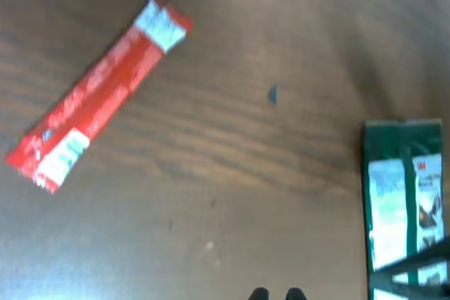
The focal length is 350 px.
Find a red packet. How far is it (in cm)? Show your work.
Location: (45, 155)
Endpoints: (27, 176), (179, 12)
Span in pixels = sqrt((179 - 27)^2 + (176 - 12)^2) = 224 px
Actual span ≈ 16.0 cm
Distance = focal length * actual span / span in pixels = 350 * 16.0 / 224 = 25.0 cm
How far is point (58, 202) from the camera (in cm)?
23.3
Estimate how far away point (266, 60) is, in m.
0.312
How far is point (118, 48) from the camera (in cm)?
24.8
